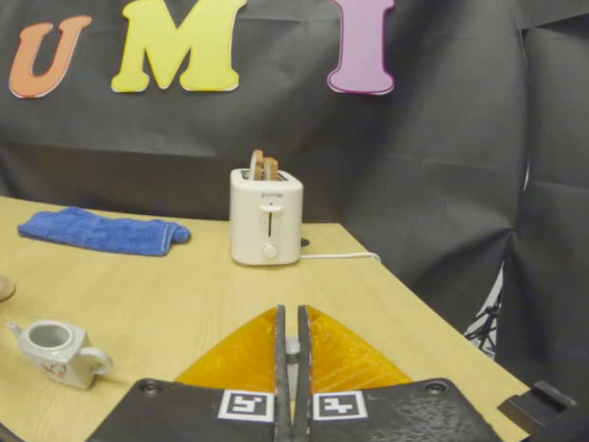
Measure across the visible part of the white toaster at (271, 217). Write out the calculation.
Real size ≈ 12.0 cm
Edge pixels: (229, 216), (300, 218)
Size in pixels = √((300 − 229)² + (218 − 216)²) = 71 px
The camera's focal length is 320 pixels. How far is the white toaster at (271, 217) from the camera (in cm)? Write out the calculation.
Distance from the camera = focal length × real size / size in pixels = 320 × 12.0 / 71 = 54.1 cm
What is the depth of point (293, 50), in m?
0.66
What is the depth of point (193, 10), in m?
0.65
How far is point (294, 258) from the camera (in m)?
0.56
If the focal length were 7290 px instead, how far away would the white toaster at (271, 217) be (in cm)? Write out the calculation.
Distance from the camera = focal length × real size / size in pixels = 7290 × 12.0 / 71 = 1232.1 cm
